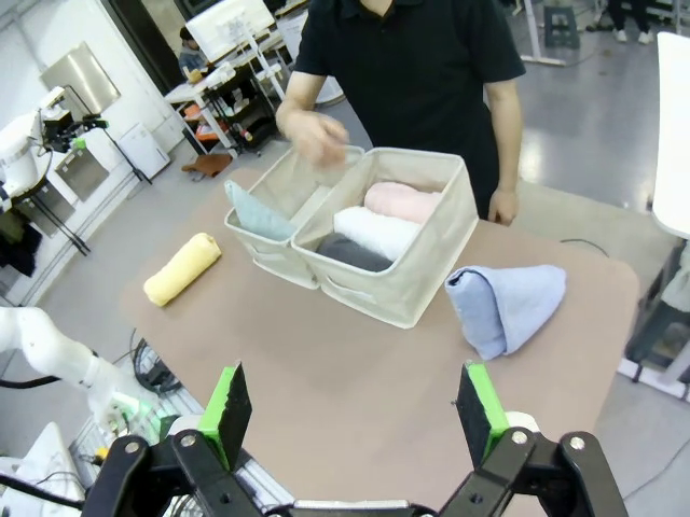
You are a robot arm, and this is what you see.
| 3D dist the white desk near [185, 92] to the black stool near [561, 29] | 336.1 cm |
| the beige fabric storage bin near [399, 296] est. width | 25.9 cm |
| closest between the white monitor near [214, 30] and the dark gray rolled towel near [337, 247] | the dark gray rolled towel |
